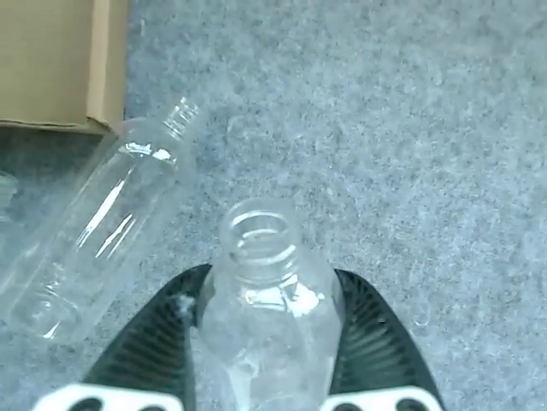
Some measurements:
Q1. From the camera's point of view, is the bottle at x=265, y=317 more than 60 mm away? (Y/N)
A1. Y

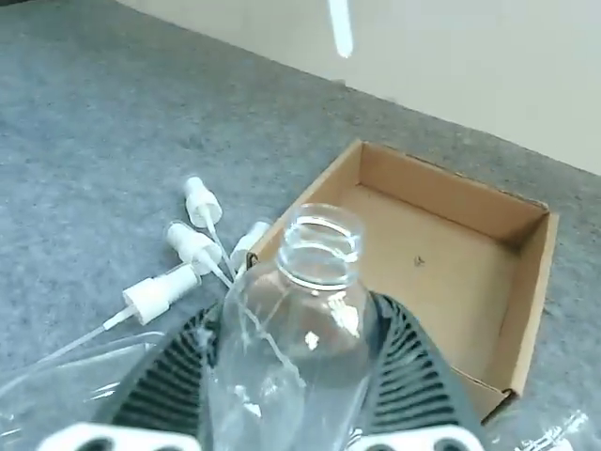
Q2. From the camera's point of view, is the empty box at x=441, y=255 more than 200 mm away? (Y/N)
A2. Y

